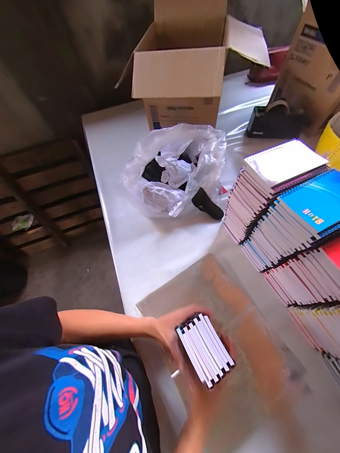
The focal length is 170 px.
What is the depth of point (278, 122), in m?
0.647
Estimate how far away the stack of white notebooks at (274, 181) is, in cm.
42.7
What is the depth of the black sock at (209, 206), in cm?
53.6
